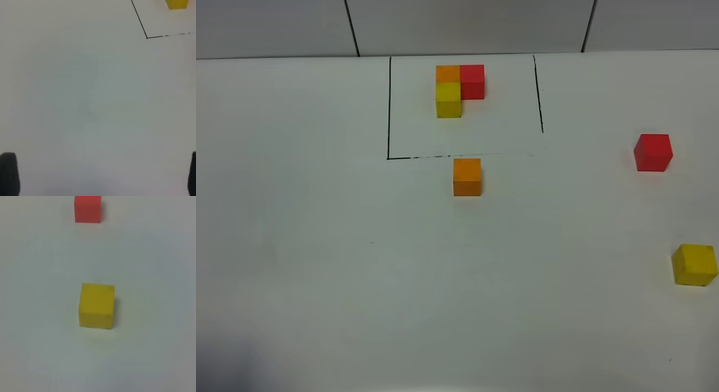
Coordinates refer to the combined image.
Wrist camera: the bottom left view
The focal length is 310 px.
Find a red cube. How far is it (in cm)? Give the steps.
Pixel: (87, 204)
Edge pixels: (74, 204), (101, 204)
Apparent span = 101 - 74 = 27 px
Real span ≈ 4.0 cm
Depth = focal length × real span / apparent span = 310 × 4.0 / 27 = 45.9 cm
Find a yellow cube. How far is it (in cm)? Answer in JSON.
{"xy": [97, 306], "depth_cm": 36.1}
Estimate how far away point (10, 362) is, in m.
0.365
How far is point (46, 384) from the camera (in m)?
0.348
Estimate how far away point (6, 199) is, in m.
0.539
